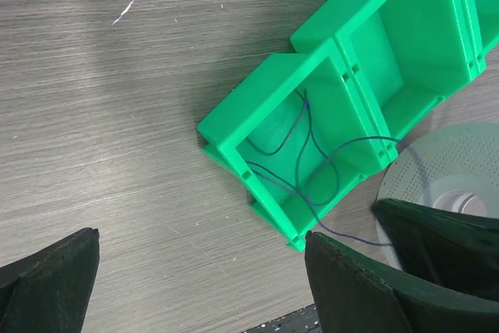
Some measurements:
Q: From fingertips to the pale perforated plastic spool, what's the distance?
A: 34.7 centimetres.
